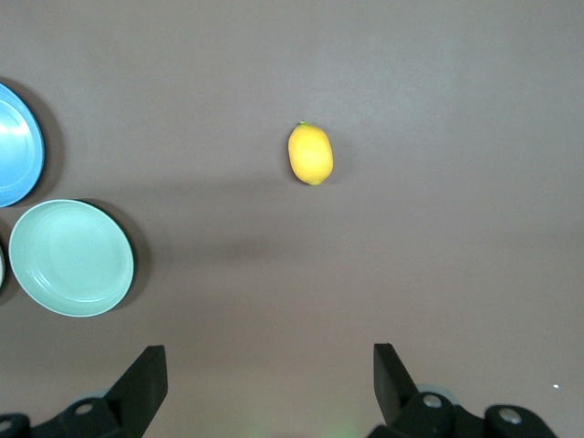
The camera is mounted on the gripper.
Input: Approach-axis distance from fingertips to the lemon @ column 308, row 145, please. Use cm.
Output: 33.3 cm.
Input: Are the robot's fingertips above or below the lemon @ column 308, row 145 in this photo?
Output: Below.
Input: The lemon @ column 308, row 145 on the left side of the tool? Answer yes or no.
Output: no
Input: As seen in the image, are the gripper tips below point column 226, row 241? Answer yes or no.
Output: Yes.
